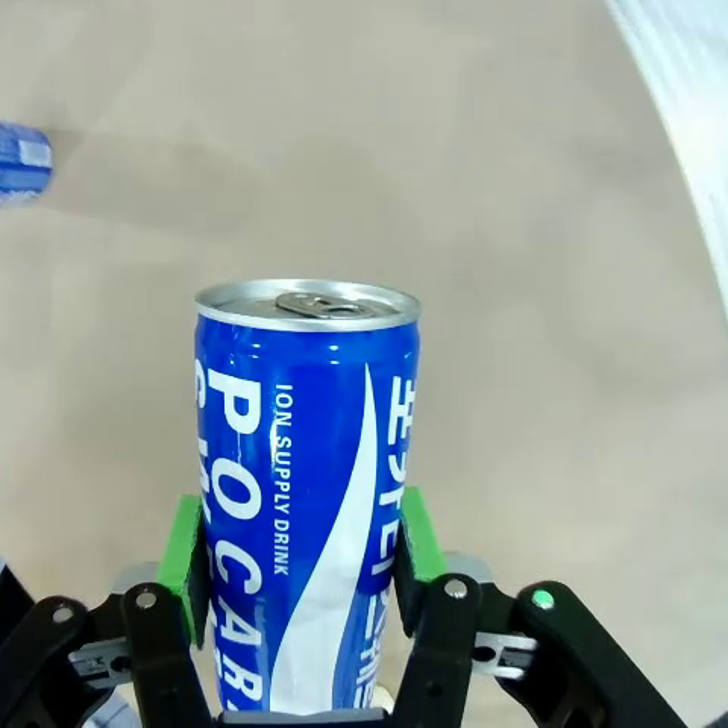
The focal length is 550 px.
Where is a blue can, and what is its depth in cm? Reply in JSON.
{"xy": [305, 363], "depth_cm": 10.2}
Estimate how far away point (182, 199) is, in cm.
31.7
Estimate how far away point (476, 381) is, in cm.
34.3
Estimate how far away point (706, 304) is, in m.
0.320
